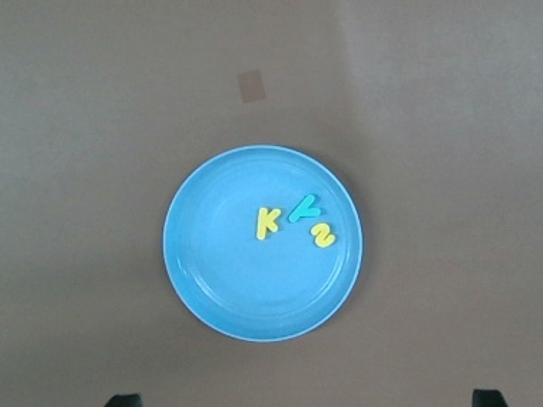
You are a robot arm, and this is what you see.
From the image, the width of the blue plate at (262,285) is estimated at 196mm.
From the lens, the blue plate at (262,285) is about 574mm away.
